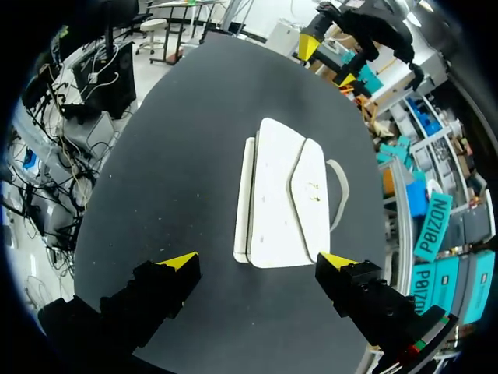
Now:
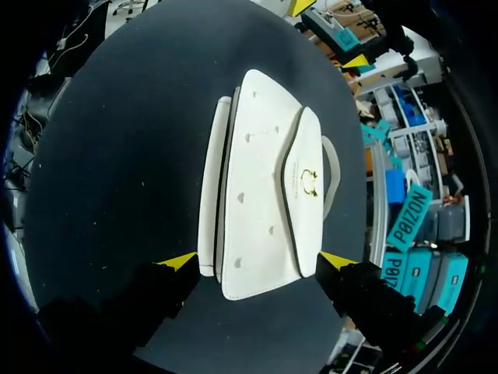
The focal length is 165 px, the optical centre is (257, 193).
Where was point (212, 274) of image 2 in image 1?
[245, 260]
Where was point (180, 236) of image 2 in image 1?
[222, 229]
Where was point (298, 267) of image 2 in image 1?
[308, 253]
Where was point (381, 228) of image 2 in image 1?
[407, 243]
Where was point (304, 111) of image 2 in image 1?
[306, 142]
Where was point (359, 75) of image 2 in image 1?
[370, 95]
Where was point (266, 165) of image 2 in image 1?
[278, 178]
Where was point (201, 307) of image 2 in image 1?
[232, 287]
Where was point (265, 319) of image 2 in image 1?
[286, 310]
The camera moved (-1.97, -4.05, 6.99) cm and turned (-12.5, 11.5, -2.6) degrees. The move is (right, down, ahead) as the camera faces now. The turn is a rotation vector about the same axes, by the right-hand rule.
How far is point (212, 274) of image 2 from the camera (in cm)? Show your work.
In image 1: (245, 260)
Lens distortion: too large to triangulate
Depth by eye ≈ 15.0 cm
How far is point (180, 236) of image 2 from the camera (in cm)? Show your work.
In image 1: (222, 229)
Lens distortion: too large to triangulate
Depth by eye ≈ 13.8 cm
